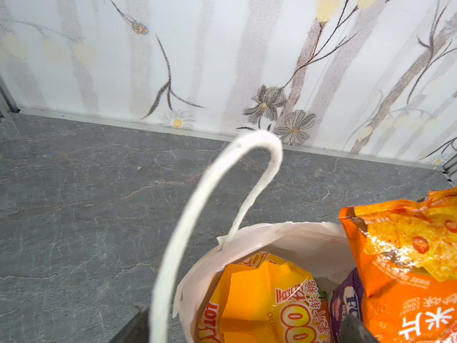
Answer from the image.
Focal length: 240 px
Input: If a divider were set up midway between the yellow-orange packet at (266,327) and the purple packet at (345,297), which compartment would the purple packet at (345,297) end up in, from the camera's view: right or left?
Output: right
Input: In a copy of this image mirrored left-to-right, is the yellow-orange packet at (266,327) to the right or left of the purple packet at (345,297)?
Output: right
